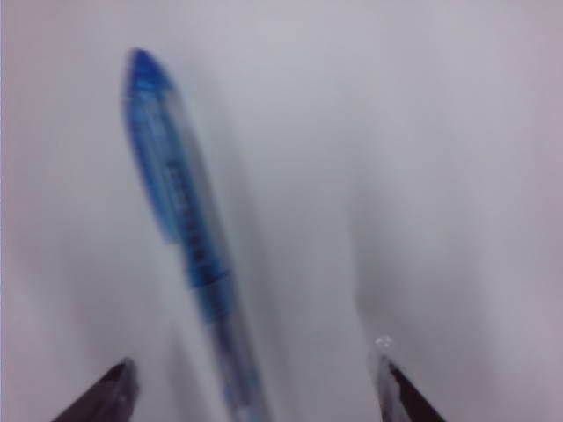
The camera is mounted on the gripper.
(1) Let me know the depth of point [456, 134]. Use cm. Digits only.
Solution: 12.9
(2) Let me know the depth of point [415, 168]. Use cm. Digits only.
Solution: 13.1
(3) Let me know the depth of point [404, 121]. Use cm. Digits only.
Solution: 12.9
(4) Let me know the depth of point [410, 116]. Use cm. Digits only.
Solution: 12.9
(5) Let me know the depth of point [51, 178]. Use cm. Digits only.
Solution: 13.6
